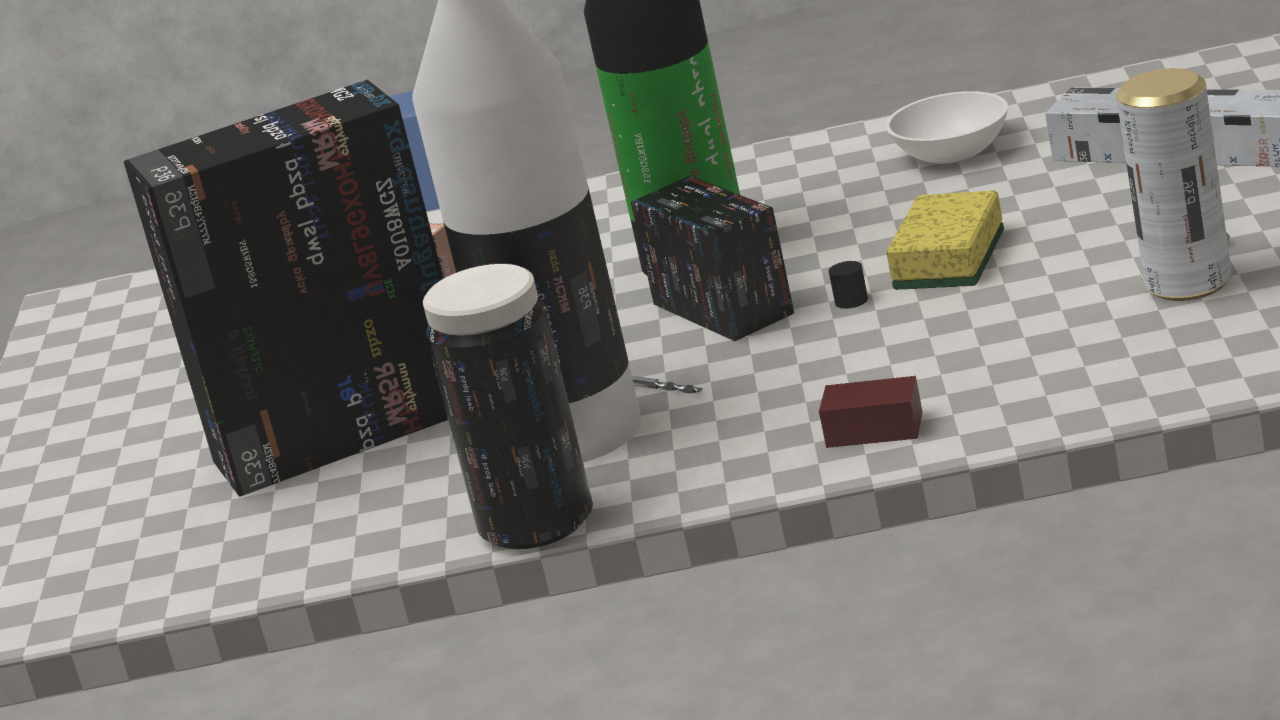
The estimated depth of the bowl located at [948, 126] from the camera is 7.1 ft.
Between the point at [508, 325] and the cap located at [848, 284], the more distant from the lens is the cap located at [848, 284].
As the crow flies, the point at [199, 344] to the cap located at [848, 284] is 1.4 ft.
